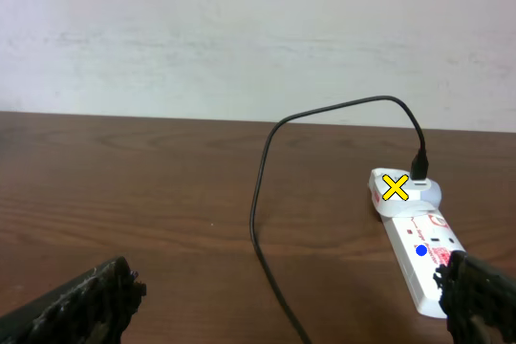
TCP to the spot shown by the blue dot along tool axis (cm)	16.3
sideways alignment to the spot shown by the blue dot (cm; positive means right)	13.0
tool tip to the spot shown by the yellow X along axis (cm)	22.1
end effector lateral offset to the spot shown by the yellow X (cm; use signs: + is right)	12.0
